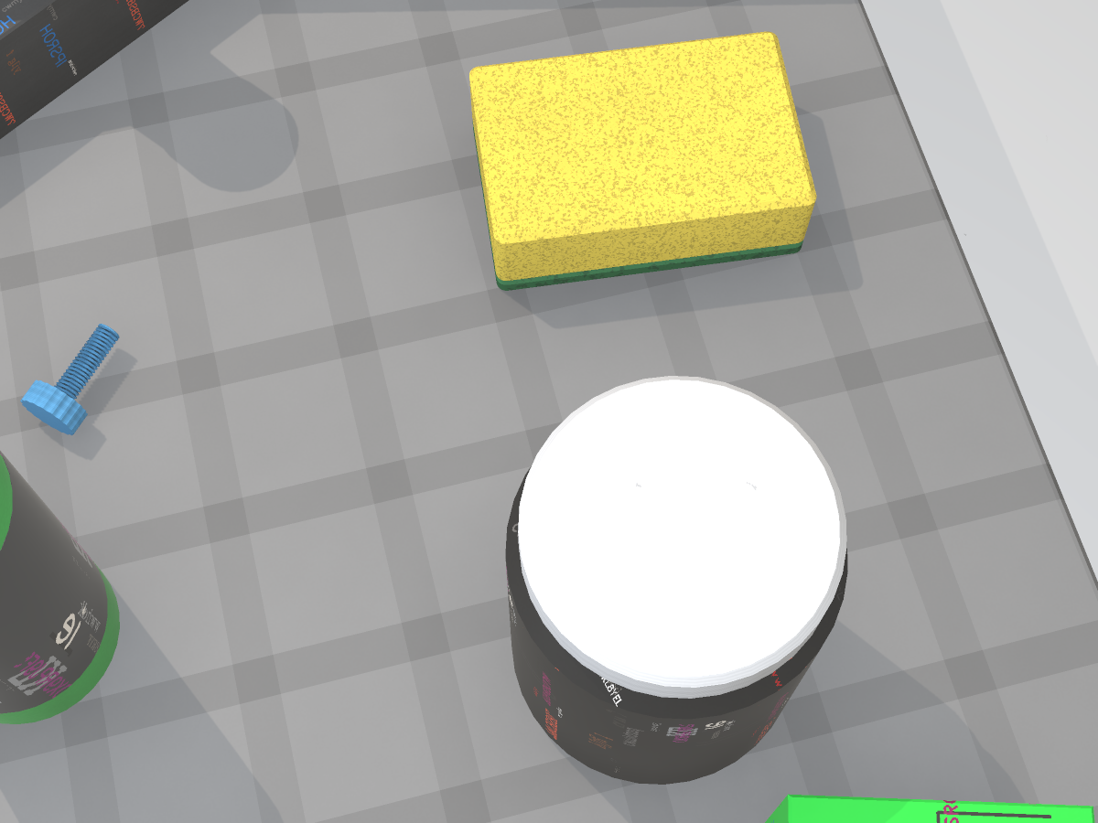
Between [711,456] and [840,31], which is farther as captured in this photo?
[840,31]

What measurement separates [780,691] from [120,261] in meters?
0.273

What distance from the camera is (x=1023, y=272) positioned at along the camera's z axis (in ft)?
4.709

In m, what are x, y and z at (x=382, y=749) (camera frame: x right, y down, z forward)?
(-0.049, 0.099, 0.473)

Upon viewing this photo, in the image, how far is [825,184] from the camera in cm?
54.8

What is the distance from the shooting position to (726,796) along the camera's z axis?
46.8 cm

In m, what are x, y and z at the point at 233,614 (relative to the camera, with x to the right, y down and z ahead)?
(-0.096, 0.062, 0.489)

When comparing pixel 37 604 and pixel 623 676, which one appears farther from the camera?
pixel 37 604

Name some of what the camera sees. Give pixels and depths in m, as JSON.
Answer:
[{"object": "jar", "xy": [672, 576], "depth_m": 0.375}, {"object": "bolt", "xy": [63, 394], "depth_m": 0.497}]

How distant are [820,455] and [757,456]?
0.61 inches

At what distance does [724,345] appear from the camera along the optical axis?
524 millimetres

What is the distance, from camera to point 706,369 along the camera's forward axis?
52.1cm

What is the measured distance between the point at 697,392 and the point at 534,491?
0.047m

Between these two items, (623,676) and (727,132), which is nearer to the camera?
(623,676)

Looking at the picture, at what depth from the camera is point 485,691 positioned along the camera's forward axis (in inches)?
18.88

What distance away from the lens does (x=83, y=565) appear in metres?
0.453

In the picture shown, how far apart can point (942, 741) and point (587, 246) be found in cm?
18.6

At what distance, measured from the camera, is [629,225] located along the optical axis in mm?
504
